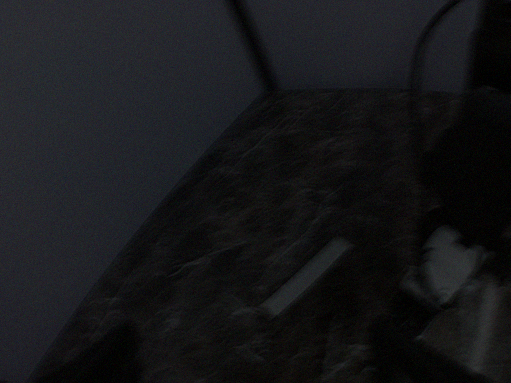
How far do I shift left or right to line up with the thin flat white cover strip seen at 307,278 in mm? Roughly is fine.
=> Around 79 mm to the right.
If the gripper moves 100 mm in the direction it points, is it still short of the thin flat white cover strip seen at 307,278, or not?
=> yes
